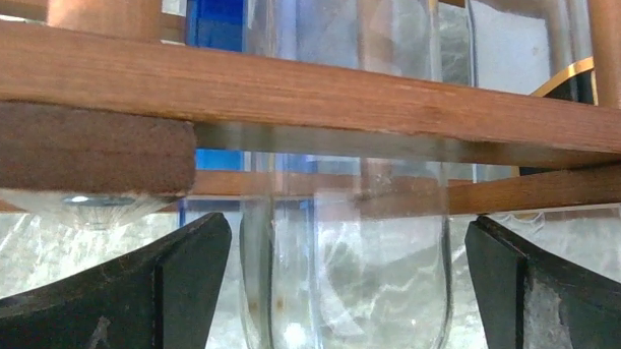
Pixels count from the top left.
For this image, determine the depth of the bottle at pixel (532, 47). (Unit: meters) Answer in JSON.
Answer:
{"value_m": 0.160}
Give the straight-line distance between the rack at pixel (91, 62) and the tool tip. (Unit: meters) Answer in JSON.
Answer:
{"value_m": 0.110}
Is the bottle at pixel (532, 47) left or right of the robot hand? Answer in JSON.
Answer:
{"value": "right"}
